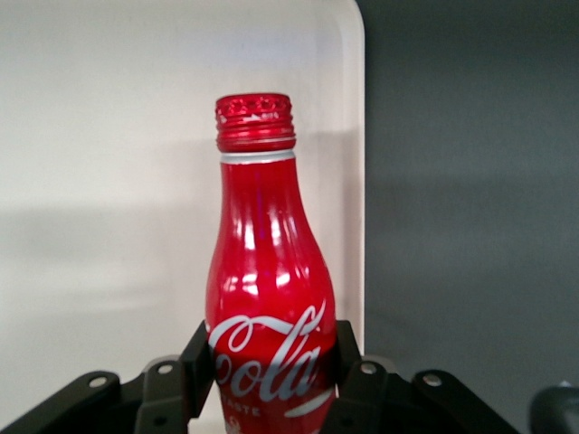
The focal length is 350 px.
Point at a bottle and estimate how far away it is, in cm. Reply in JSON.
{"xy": [270, 306], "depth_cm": 11.1}
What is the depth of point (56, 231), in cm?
20.1
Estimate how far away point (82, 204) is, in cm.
20.0
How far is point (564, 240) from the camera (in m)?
0.23
